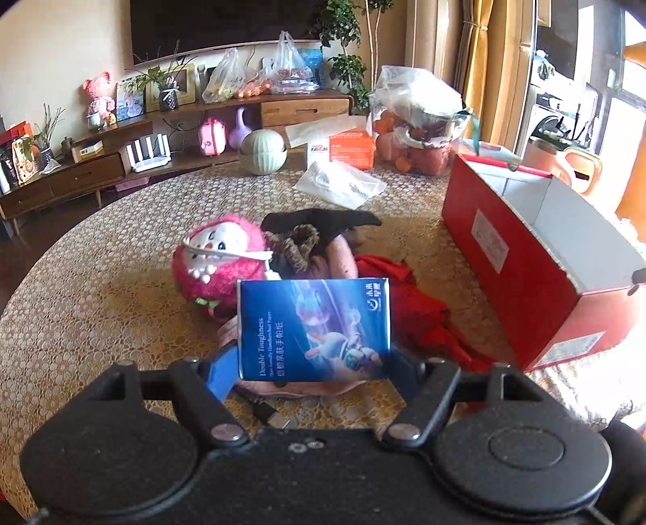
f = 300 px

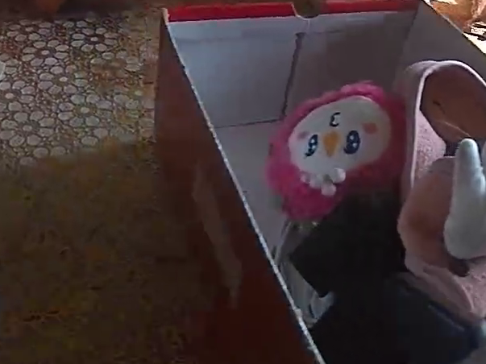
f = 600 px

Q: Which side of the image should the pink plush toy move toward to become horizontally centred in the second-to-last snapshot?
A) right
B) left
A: A
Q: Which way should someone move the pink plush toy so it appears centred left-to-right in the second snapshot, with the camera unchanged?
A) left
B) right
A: A
